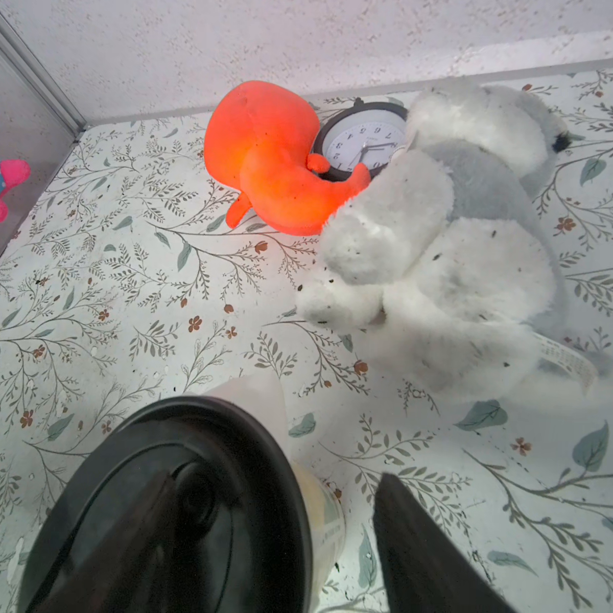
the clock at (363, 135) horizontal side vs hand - Right.
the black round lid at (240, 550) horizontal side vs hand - Left.
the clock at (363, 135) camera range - 37.2 centimetres.
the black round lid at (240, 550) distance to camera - 9.4 centimetres.
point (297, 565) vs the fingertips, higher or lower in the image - Lower.
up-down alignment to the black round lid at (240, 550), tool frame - Down: 1.2 centimetres.
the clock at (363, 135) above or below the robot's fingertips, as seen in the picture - Above.
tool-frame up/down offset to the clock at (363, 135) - Up: 7.2 centimetres.
